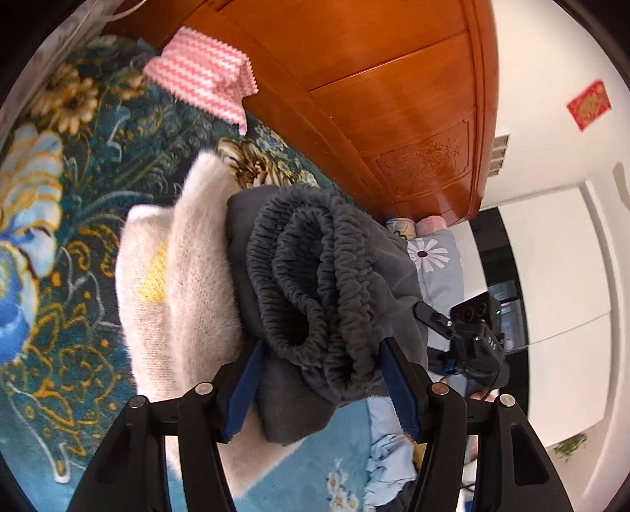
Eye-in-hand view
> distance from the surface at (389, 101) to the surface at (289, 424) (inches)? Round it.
approximately 24 inches
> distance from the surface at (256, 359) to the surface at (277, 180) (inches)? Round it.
approximately 16 inches
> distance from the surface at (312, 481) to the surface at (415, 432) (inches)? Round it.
approximately 17 inches
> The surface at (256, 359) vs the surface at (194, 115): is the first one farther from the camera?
no
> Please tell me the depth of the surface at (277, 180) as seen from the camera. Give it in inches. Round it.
approximately 18 inches
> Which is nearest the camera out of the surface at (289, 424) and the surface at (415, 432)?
the surface at (415, 432)
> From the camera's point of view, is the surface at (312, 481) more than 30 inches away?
no
